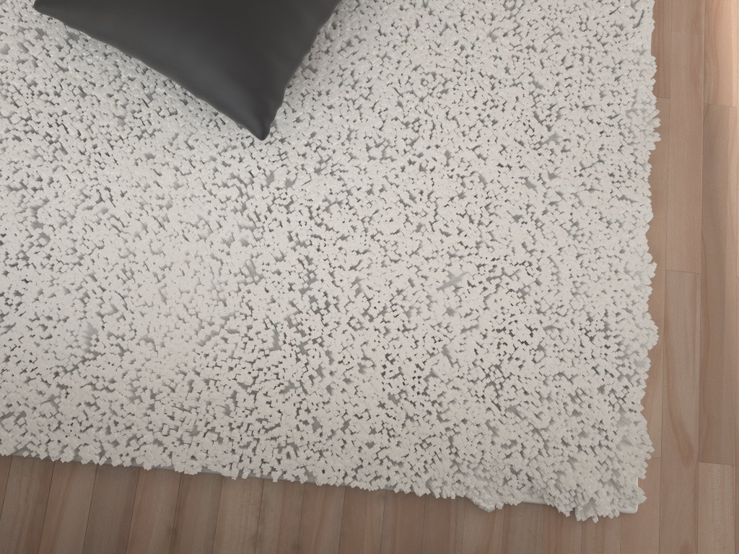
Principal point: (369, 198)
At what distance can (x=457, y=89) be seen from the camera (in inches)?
57.9

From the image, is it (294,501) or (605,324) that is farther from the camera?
(605,324)

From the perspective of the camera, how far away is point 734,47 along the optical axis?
158cm

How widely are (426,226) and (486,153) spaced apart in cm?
22

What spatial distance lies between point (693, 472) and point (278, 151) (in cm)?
116

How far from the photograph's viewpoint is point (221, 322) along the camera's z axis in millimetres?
1342

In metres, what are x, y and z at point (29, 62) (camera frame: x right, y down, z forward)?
(-0.75, -0.30, 1.40)

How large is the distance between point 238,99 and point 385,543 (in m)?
0.97

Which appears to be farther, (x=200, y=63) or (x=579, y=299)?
(x=579, y=299)

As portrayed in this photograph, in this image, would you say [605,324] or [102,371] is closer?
[102,371]

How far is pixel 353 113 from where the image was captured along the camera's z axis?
144 centimetres

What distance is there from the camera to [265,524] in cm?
131

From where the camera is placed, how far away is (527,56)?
149 cm

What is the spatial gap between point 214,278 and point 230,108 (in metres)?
0.36

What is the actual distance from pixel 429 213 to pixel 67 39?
0.90m

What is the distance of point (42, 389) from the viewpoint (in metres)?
1.29

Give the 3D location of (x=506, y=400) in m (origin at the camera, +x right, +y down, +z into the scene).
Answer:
(0.29, 0.43, 1.36)

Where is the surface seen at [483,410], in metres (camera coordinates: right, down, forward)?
(0.24, 0.45, 1.35)

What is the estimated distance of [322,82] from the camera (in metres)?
1.44

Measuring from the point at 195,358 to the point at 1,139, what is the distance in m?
0.64

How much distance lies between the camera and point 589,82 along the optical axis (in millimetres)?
1494
